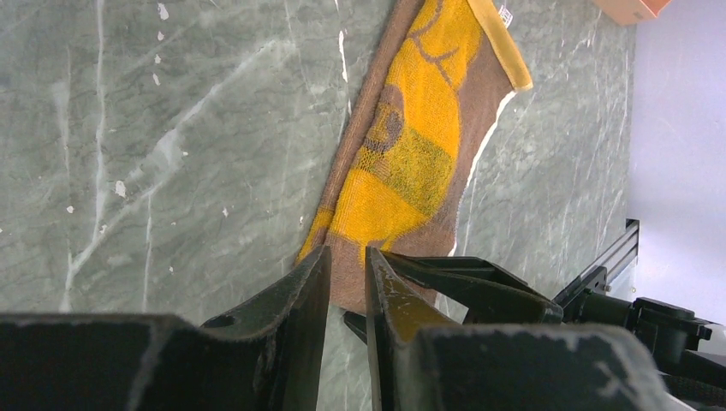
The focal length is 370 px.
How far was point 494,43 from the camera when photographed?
11.29 inches

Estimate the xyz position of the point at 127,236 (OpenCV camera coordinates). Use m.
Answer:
(-0.107, 0.013, 0.167)

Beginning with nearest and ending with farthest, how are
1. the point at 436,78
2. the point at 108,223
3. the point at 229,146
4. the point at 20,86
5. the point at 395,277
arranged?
the point at 395,277 < the point at 20,86 < the point at 108,223 < the point at 229,146 < the point at 436,78

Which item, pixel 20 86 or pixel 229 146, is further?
pixel 229 146

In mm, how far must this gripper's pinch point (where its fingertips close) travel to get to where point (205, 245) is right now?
85

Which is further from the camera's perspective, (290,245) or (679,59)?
(679,59)

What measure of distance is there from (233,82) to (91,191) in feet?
0.273

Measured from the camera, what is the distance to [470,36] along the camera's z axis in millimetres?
271

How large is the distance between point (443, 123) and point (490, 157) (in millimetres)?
114

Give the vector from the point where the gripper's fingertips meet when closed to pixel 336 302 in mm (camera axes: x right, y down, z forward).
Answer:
(-10, 43, 85)

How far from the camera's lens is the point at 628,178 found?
2.107 ft

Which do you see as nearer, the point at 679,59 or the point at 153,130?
the point at 153,130

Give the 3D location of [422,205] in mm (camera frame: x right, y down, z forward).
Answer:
(42, -1, 258)

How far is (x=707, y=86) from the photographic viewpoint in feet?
1.873

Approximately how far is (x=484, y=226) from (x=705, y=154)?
51.0 cm

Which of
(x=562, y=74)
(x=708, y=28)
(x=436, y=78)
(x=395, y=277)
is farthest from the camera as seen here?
(x=708, y=28)

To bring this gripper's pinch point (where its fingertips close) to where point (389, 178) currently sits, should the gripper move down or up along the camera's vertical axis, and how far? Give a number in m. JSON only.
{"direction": "up", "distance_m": 0.036}

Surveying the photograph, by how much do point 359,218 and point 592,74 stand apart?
444 millimetres

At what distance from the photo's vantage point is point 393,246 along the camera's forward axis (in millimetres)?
247

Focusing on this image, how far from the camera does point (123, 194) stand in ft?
0.540

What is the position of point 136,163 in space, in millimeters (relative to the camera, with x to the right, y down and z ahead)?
(-102, -20, 166)

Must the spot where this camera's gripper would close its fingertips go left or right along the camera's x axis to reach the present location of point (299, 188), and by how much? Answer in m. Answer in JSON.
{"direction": "left", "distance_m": 0.032}

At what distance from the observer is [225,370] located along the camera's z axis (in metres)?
0.042

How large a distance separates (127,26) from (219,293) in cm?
13.3

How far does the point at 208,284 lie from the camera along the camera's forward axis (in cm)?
19.4

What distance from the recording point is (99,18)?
0.152m

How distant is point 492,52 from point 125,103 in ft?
0.839
